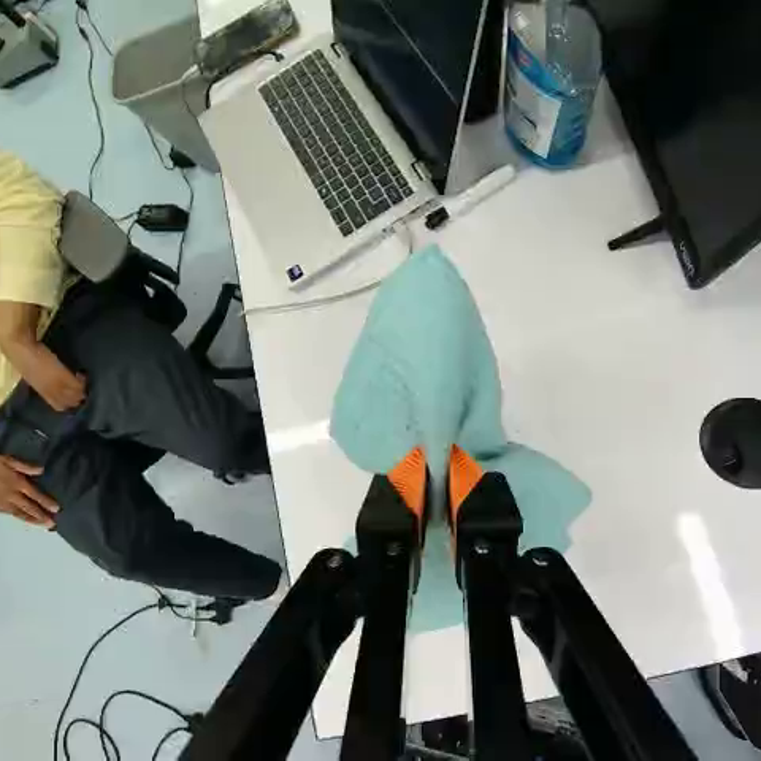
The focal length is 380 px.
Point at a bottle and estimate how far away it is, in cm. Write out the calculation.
Location: (550, 95)
Opposite edges: (505, 83), (598, 85)
Span in the image = √((598 - 505)² + (85 - 83)²) = 93 px
Actual span ≈ 9.5 cm
Distance from the camera = focal length × actual span / span in the image = 380 × 9.5 / 93 = 38.8 cm
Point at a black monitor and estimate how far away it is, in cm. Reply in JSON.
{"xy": [750, 111], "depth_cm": 24.5}
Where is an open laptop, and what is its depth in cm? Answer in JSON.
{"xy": [317, 160], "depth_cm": 47.8}
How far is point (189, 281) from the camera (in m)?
1.44
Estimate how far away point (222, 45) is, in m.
0.54
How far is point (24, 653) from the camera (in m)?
1.29
